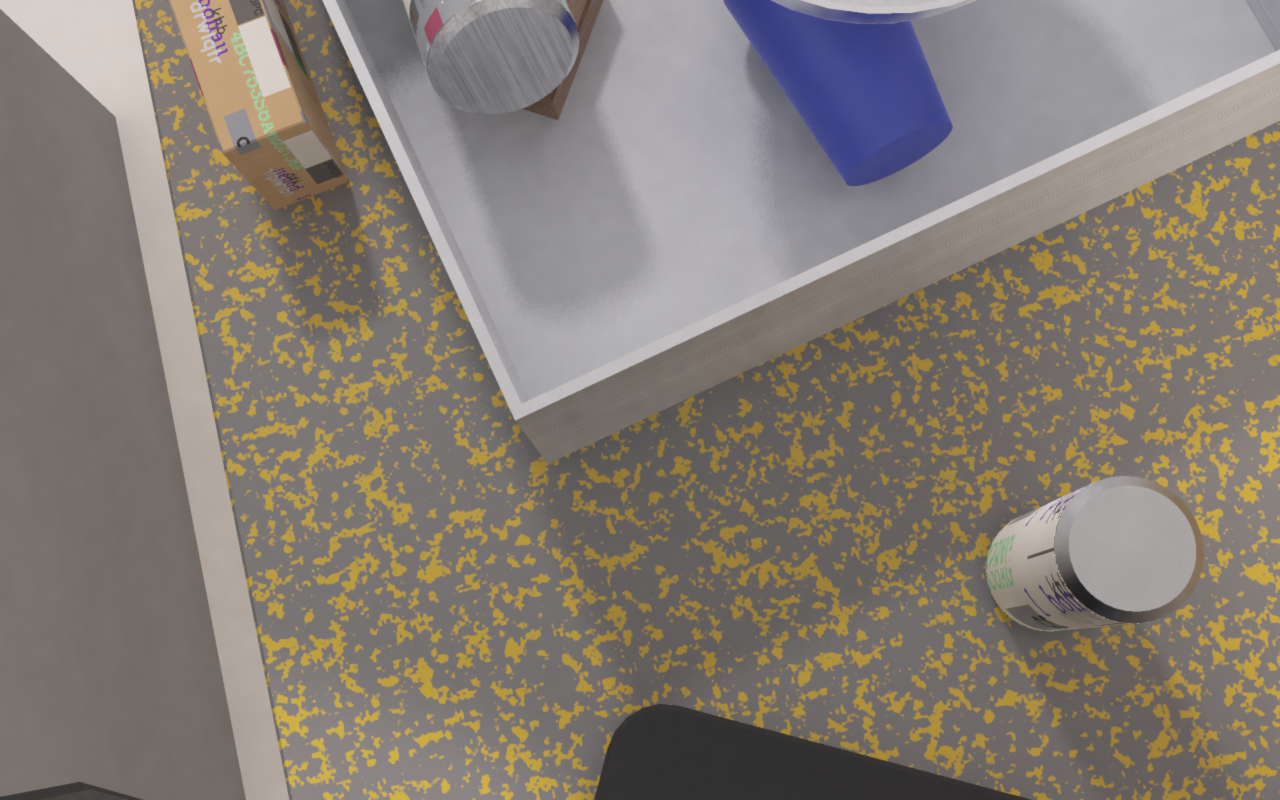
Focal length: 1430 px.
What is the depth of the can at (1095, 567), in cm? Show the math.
Actual size ≈ 5.1 cm
Edges: (1087, 485), (1101, 626)
Size in pixels = √((1101 - 1087)² + (626 - 485)²) = 142 px
Distance = focal length × actual size / size in pixels = 1430 × 5.1 / 142 = 51.4 cm
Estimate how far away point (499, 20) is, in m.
0.581
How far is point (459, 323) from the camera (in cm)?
67.4
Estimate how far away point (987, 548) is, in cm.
64.5
